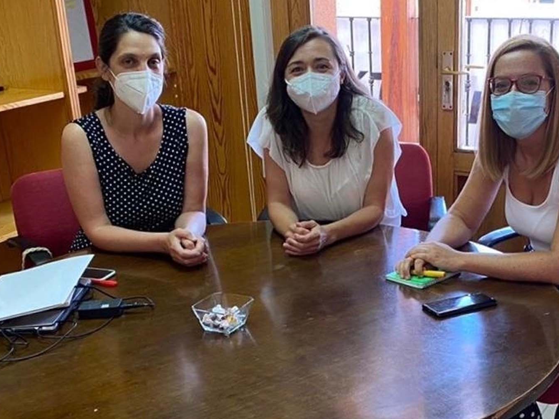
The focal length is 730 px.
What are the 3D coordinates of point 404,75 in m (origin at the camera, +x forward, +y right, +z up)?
(2.99, 0.51, 0.55)

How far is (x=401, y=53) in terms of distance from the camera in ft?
9.70

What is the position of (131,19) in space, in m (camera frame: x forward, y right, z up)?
(2.22, -0.45, 0.57)

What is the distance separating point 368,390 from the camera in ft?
4.15

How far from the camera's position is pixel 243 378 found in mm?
1337

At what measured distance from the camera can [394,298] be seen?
1.63m

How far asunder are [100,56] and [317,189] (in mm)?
776

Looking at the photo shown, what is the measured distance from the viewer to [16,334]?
1.59 metres

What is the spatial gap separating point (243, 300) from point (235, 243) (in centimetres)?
46

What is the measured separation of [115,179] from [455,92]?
1364 mm

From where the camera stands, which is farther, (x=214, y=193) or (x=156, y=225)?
(x=214, y=193)

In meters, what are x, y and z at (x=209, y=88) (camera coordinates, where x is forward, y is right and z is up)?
(3.53, -0.33, 0.58)

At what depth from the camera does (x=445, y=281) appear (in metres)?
1.69

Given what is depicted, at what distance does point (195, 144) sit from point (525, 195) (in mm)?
1006

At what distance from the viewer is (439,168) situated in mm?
2948

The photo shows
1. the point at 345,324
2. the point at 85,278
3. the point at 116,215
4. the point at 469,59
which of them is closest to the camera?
the point at 345,324

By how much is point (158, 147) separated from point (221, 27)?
4.32 feet

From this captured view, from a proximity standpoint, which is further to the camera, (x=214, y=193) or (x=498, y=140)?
(x=214, y=193)

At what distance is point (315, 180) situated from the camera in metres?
2.27

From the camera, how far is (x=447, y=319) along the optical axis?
1.50m

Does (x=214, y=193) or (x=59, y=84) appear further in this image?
(x=214, y=193)

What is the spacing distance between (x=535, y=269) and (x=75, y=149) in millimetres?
1327

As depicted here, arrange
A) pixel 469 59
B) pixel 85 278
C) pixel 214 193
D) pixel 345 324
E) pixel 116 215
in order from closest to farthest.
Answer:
pixel 345 324, pixel 85 278, pixel 116 215, pixel 469 59, pixel 214 193
